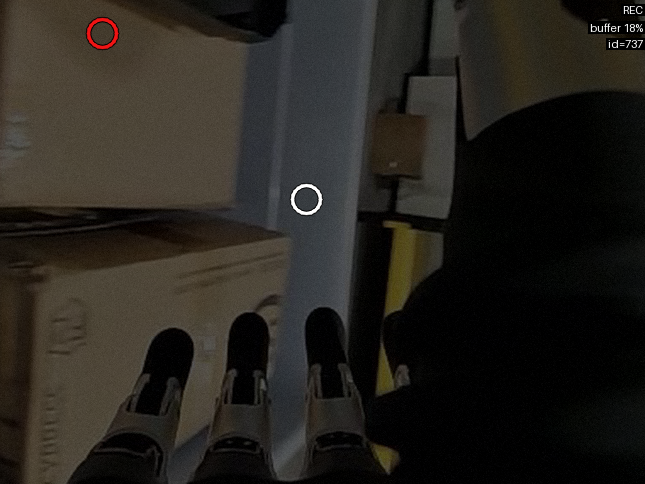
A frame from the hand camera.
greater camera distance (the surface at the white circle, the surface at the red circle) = the surface at the white circle
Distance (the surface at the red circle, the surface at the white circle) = 9 in
